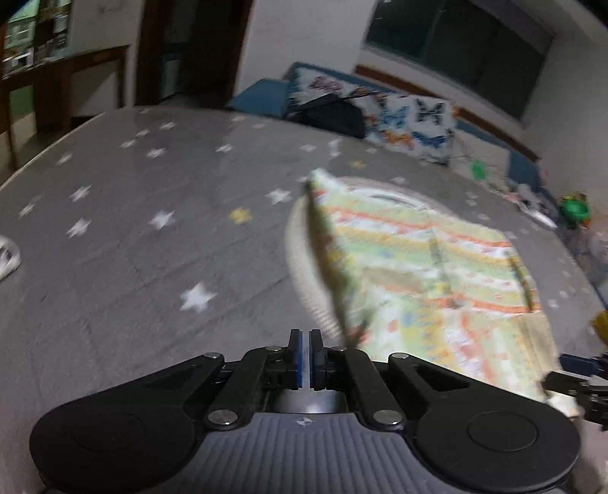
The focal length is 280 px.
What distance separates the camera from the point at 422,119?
1.578 metres

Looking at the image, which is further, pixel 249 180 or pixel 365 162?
pixel 365 162

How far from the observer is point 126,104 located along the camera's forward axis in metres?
1.676

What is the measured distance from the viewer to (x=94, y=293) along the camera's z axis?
0.547 ft

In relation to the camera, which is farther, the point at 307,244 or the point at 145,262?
the point at 307,244

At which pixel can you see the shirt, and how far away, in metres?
(429,281), 0.267 metres

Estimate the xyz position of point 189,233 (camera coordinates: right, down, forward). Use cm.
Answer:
(-10.3, -3.0, 23.4)

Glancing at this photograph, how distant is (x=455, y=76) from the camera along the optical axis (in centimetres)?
201.2

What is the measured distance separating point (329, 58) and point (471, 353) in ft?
6.624

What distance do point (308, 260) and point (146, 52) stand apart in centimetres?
236.1

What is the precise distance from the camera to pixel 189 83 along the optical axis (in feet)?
9.178

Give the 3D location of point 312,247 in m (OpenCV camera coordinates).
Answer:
(0.006, -0.019, 0.262)

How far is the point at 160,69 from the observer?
5.730 feet

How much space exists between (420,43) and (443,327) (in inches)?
112.84

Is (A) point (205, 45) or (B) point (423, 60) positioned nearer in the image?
(B) point (423, 60)

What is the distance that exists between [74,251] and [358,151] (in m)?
0.470

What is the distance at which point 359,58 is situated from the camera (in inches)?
67.69

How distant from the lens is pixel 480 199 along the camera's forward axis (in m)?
0.516

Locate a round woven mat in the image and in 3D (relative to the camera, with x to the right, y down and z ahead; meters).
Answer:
(300, 258), at (-0.004, -0.007, 0.247)
